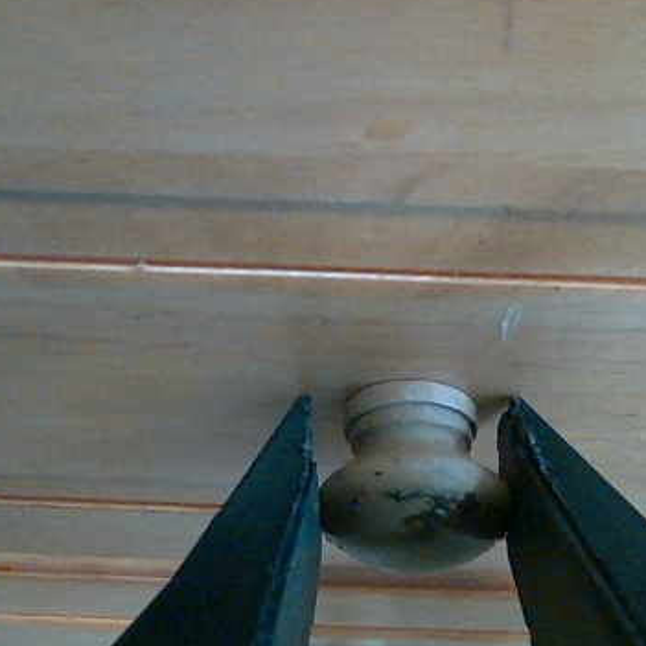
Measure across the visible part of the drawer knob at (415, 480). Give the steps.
Actual size ≈ 2.3 cm
Edge pixels: (415, 380), (415, 569)
Size in the image = 569 − 380 = 189 px
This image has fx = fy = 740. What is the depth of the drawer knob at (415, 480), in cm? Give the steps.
Depth = focal length × actual size ÷ size in the image = 740 × 2.3 ÷ 189 = 9.0 cm
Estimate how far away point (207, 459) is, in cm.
11.5
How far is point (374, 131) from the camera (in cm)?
6.6
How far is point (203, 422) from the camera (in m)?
0.11
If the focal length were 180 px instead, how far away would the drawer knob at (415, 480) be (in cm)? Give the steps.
Depth = focal length × actual size ÷ size in the image = 180 × 2.3 ÷ 189 = 2.2 cm
